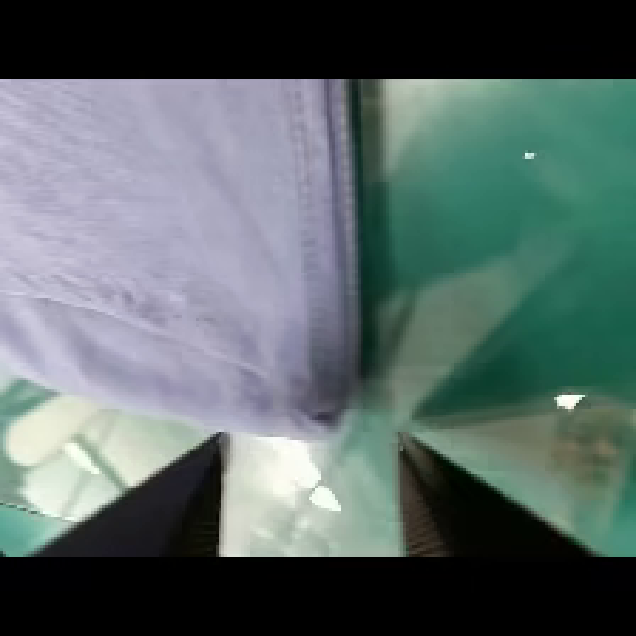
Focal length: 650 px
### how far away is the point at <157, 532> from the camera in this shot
4.4 inches

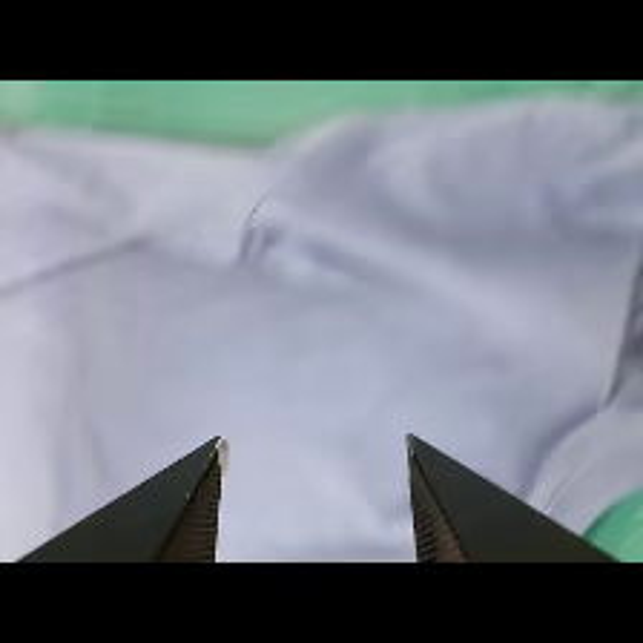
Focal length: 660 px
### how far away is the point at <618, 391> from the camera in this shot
11.9 inches

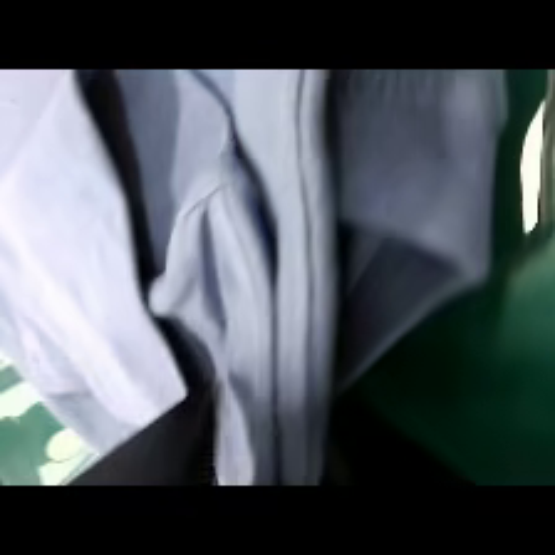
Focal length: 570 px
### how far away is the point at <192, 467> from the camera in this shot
4.4 inches

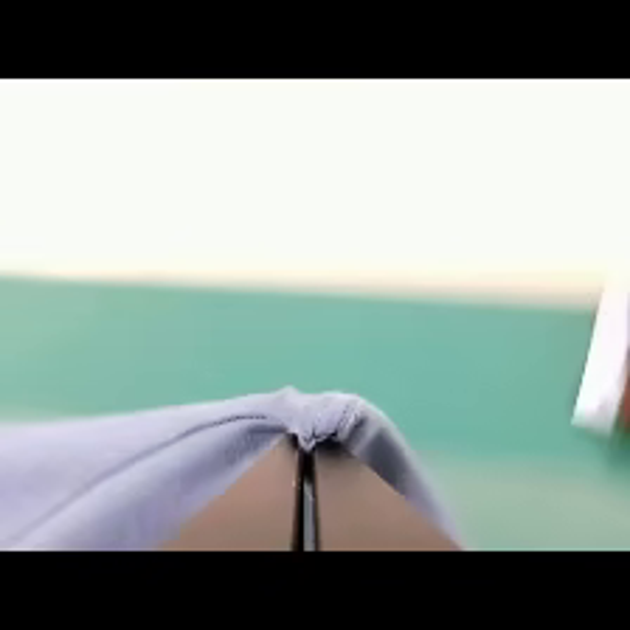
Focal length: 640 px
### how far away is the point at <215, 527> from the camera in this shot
4.4 inches

